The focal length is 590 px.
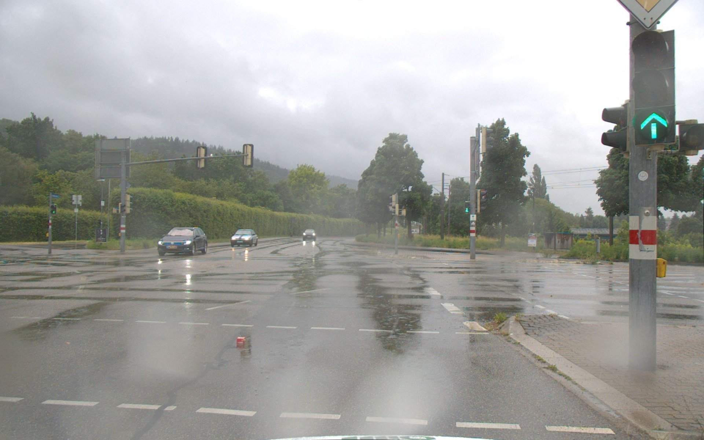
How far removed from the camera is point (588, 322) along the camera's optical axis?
9.51m

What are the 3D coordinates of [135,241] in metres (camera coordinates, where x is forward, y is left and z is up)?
(42.15, 15.81, -1.70)

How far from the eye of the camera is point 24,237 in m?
46.4

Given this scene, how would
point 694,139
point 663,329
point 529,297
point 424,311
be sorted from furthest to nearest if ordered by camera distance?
point 529,297, point 424,311, point 663,329, point 694,139

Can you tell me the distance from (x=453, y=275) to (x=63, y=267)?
1676 inches

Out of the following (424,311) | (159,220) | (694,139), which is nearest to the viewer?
(694,139)

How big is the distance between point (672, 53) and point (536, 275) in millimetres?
13951

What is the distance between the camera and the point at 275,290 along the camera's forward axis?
46.2 feet

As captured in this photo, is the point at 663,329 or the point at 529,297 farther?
the point at 529,297

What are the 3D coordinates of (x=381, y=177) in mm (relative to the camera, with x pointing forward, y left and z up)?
(52102, -2075, 3247)

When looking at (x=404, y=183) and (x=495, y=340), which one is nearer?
(x=495, y=340)

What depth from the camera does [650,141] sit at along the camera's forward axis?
37.5 m

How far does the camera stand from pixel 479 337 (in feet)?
27.1

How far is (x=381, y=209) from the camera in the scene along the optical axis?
52.7m

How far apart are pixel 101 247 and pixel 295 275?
2500 cm

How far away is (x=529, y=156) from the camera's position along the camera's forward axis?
4381 cm

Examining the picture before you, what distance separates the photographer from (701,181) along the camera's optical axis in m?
36.9

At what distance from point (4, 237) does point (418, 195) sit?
3297 centimetres

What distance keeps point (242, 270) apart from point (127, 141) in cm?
2090

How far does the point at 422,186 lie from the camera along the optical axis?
5219 cm

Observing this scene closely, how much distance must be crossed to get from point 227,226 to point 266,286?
165ft

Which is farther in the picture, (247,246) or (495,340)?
(247,246)

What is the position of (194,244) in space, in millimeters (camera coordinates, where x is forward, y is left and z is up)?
(31469, 8692, -1388)
